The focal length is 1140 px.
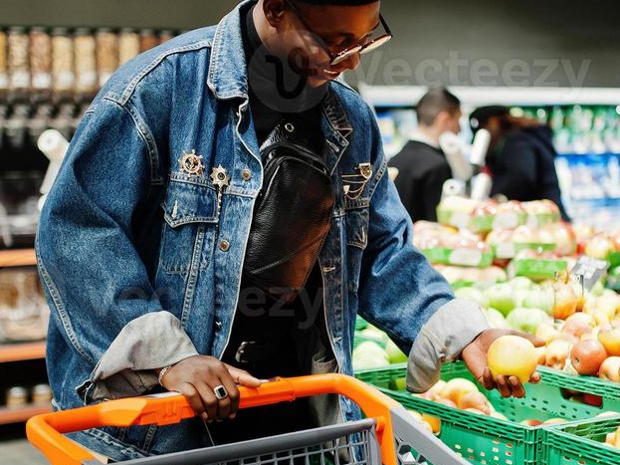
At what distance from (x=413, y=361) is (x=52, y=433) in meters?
0.74

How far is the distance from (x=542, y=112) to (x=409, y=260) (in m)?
6.31

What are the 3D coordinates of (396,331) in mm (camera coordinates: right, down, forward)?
(159, 180, 2073)

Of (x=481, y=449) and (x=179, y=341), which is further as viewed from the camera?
(x=481, y=449)

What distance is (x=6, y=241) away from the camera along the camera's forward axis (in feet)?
20.8

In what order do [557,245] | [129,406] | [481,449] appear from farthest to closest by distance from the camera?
[557,245] > [481,449] > [129,406]

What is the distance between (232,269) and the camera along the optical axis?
186cm

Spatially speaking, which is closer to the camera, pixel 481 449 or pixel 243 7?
pixel 243 7

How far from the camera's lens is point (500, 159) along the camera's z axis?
6.59 metres

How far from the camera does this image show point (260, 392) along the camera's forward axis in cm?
173

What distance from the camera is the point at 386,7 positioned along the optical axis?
805 cm

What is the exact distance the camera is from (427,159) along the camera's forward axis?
590 cm

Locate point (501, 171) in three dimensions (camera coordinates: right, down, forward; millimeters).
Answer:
(1098, -347, 6551)

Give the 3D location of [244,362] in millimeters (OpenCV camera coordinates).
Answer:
(-113, 226, 1963)

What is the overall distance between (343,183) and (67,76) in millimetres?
4574

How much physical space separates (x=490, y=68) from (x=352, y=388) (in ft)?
23.7

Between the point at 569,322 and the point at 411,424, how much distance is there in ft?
5.40

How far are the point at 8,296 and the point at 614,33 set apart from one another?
5.52 m

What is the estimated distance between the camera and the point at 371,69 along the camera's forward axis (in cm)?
816

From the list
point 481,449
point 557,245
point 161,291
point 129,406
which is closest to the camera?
point 129,406

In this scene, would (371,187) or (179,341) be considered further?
(371,187)

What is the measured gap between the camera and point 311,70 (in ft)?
5.83

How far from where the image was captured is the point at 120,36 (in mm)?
6509
